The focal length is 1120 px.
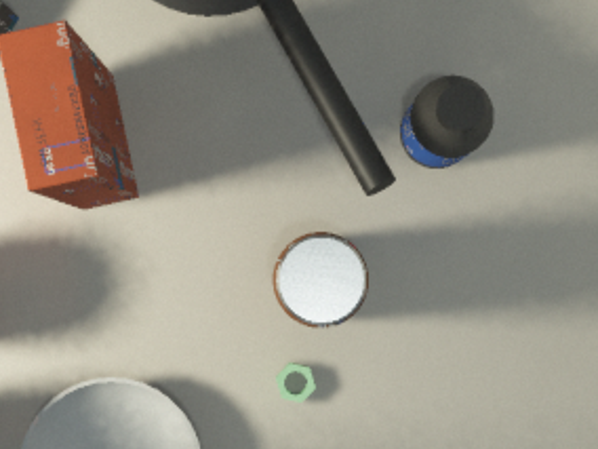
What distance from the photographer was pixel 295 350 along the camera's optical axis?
82.7 cm

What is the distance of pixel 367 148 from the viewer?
713mm

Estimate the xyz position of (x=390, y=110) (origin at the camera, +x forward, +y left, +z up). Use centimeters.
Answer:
(83.6, -6.8, 8.5)

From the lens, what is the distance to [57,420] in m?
0.806

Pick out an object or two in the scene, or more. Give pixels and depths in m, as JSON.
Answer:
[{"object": "bottle", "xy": [447, 121], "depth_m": 0.710}]

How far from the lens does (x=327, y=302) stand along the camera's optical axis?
69.5cm

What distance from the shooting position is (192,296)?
828mm

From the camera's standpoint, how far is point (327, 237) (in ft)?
2.290

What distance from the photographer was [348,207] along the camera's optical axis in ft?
2.730

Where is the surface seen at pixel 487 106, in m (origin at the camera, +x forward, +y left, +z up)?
(0.739, -0.124, 0.078)

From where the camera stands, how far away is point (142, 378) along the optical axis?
825 millimetres
